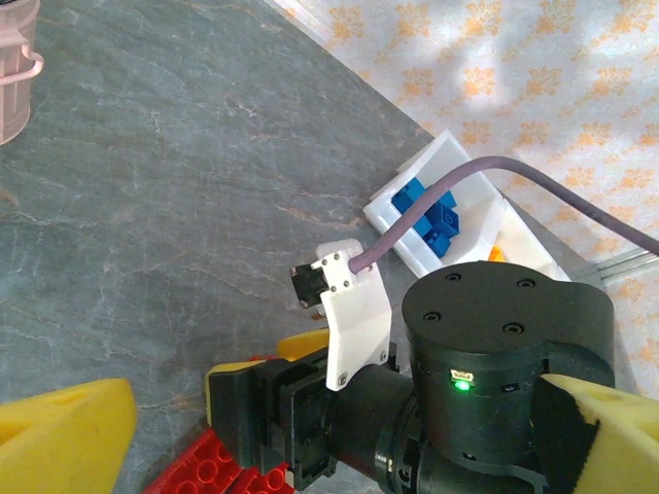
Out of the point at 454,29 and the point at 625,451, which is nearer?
the point at 625,451

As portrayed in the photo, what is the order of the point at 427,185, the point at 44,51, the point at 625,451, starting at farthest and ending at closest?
1. the point at 427,185
2. the point at 44,51
3. the point at 625,451

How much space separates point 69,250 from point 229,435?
165mm

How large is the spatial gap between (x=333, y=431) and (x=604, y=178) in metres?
0.762

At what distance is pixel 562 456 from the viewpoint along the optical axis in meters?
0.079

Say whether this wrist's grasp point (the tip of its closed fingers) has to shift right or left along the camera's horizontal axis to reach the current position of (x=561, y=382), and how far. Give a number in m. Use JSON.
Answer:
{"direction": "right", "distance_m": 0.047}

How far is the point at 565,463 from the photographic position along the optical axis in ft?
0.256

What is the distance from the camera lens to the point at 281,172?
16.73 inches

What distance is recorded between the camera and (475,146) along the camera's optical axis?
71.9 cm

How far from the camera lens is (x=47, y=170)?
286 mm

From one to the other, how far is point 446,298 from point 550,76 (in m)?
0.606

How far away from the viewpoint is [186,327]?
11.71 inches

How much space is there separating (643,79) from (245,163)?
59.9 cm

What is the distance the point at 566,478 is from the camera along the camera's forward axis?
0.255ft

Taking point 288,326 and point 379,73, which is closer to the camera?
point 288,326

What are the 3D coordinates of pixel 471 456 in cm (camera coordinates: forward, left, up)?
(14.5, -5.3, -7.5)

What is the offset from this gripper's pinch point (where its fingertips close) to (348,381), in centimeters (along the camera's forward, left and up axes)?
(12.2, -1.2, -3.7)

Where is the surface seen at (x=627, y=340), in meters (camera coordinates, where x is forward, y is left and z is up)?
(0.820, -0.620, -0.189)

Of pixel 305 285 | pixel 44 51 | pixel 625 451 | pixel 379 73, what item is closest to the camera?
pixel 625 451

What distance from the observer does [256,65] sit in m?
0.478

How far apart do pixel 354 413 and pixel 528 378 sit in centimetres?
10.1

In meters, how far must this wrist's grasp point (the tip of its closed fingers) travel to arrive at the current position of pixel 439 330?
0.058

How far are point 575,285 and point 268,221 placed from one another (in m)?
0.285

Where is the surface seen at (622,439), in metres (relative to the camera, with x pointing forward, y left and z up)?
(0.062, -0.046, -0.030)

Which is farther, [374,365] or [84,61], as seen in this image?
[84,61]

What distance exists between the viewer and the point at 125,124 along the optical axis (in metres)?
0.339

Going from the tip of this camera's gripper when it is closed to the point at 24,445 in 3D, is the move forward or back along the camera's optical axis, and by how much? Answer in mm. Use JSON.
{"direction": "back", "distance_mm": 27}
